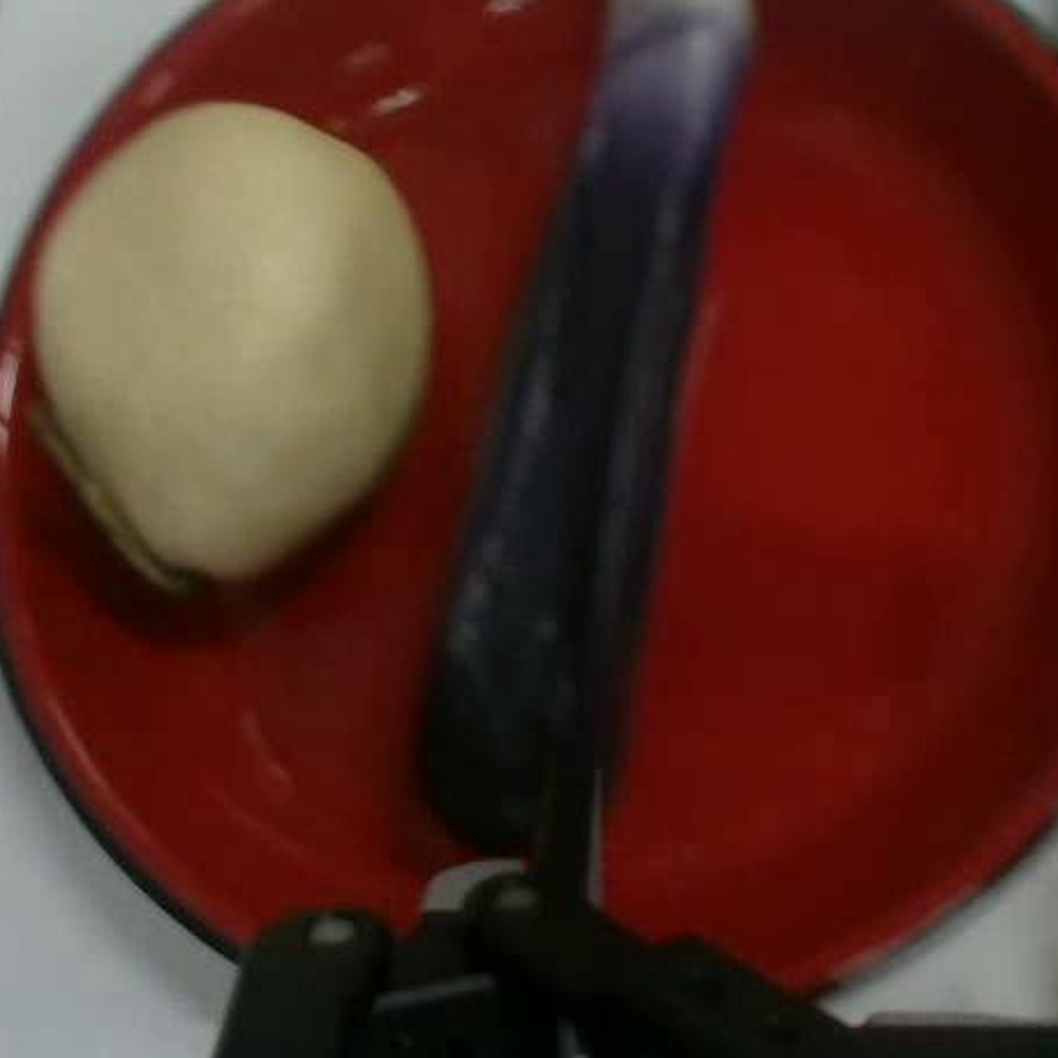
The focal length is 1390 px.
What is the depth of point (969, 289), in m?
0.305
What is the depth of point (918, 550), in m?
0.295
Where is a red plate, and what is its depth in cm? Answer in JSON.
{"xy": [922, 458], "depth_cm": 30.0}
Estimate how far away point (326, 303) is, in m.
0.263
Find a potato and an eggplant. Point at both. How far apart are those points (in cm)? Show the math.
Potato: at (227, 340), depth ≈ 25.7 cm
Eggplant: at (587, 433), depth ≈ 26.7 cm
Difference in the image plane ≈ 6.7 cm
Depth difference = 26.7 - 25.7 = 1.0 cm
Straight-line distance = √(difference in the image plane² + depth difference²) = √(6.7² + 1.0²) = 6.8 cm
